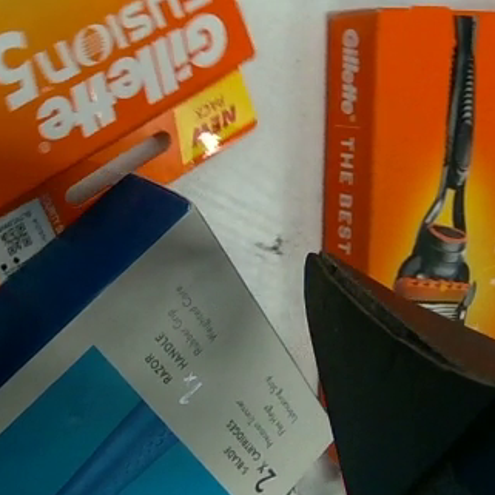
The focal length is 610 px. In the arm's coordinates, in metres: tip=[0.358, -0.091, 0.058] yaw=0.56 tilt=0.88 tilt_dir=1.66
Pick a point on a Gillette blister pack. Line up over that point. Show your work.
Gillette blister pack: at (139, 415)
Where the gripper would land: (144, 261)
Gap right in the picture ≈ 0.001 m
Gap up in the picture ≈ -0.042 m
Picture right, in the arm's axes = (cos(yaw), sin(yaw)) = (cos(0.56), sin(0.56)) = (0.847, 0.531)
Picture up, in the arm's axes = (-sin(yaw), cos(yaw)) = (-0.531, 0.847)
Move = gap right × picture right + gap up × picture up = 0.001 × (0.847, 0.531) + (-0.042) × (-0.531, 0.847) = (0.023, -0.035) m
Goal = tip + move = (0.358, -0.091) + (0.023, -0.035) = (0.381, -0.126) m
Distance to move = √(0.023² + (-0.035)²) = 0.042 m
Lined up already (within 0.02 m)? 0.042 ≥ 0.02, so no
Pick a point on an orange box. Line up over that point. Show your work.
Orange box: at (437, 107)
Where the gripper would land: (144, 261)
Gap right in the picture ≈ 0.122 m
Gap up in the picture ≈ 0.039 m
Picture right, in the arm's axes = (cos(yaw), sin(yaw)) = (cos(0.56), sin(0.56)) = (0.847, 0.531)
Picture up, in the arm's axes = (-sin(yaw), cos(yaw)) = (-0.531, 0.847)
Move = gap right × picture right + gap up × picture up = 0.122 × (0.847, 0.531) + 0.039 × (-0.531, 0.847) = (0.083, 0.098) m
Goal = tip + move = (0.358, -0.091) + (0.083, 0.098) = (0.441, 0.007) m
Distance to move = √(0.083² + 0.098²) = 0.128 m
Lined up already (within 0.02 m)? 0.128 ≥ 0.02, so no
